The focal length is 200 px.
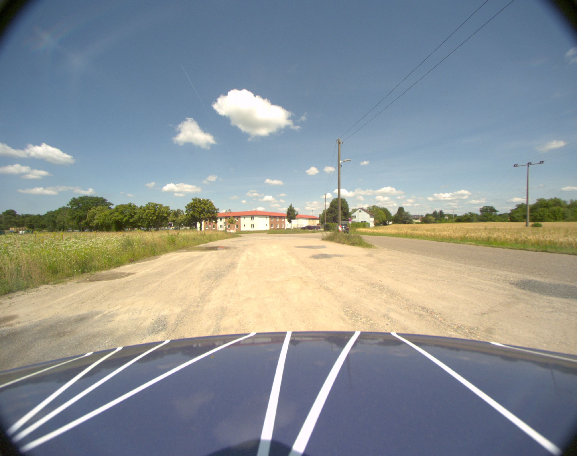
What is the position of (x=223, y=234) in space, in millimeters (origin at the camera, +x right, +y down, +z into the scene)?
(-10169, 689, 31055)

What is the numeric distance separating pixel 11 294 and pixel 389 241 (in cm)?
1765

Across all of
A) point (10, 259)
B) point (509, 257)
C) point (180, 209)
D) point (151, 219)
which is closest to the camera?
point (10, 259)

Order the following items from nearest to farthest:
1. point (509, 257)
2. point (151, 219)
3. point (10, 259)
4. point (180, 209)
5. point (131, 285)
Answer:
point (131, 285) → point (10, 259) → point (509, 257) → point (180, 209) → point (151, 219)

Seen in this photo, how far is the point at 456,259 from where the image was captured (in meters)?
8.02

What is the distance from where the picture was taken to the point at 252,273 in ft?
23.0

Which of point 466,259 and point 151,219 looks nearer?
point 466,259

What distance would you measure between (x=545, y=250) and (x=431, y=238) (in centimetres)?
823

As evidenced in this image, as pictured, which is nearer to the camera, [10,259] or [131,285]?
[131,285]

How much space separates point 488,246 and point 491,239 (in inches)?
67.5

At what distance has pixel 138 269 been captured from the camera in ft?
27.3

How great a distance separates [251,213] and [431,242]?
6306 cm

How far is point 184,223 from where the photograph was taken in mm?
58659

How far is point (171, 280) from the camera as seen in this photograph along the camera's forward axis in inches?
257

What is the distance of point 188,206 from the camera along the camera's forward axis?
175ft

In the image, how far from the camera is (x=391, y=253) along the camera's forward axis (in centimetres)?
1018

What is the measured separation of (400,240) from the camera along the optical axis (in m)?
15.9

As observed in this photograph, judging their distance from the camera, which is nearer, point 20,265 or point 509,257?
point 20,265

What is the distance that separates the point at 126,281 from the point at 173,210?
61.5 m

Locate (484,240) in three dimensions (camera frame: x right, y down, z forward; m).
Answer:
(11.81, 0.62, 12.29)

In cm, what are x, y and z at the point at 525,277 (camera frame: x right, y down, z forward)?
(631, 127, 541)

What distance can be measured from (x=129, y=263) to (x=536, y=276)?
1469 centimetres

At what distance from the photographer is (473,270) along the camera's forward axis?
635cm
